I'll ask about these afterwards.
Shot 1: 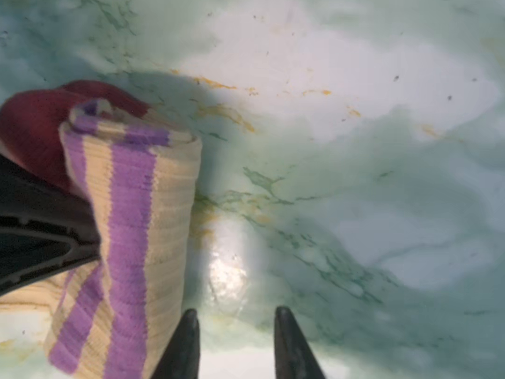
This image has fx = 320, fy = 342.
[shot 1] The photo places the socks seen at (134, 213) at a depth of 4 inches.
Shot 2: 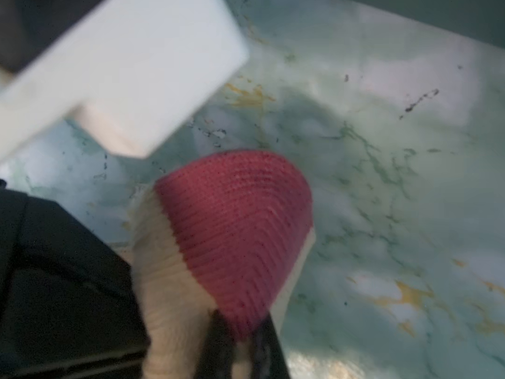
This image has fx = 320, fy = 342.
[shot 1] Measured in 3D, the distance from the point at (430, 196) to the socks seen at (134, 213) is 4 inches.
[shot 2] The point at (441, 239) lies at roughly 4 inches from the camera.
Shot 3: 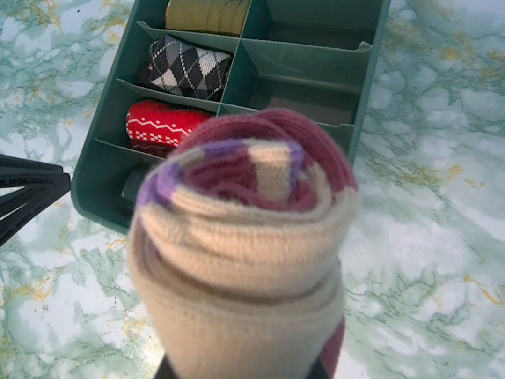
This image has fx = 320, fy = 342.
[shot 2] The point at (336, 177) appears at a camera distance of 5 inches.
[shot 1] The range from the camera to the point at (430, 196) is 4 inches.
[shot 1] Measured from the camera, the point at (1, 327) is 6 inches away.
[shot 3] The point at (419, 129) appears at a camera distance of 11 inches.
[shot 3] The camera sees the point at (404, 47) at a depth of 12 inches.
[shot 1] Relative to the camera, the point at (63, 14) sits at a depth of 5 inches.
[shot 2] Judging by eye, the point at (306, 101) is 5 inches from the camera.
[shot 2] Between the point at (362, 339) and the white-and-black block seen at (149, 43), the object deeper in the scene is the point at (362, 339).
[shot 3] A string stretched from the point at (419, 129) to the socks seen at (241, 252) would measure 11 inches.
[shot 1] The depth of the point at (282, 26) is 4 inches.
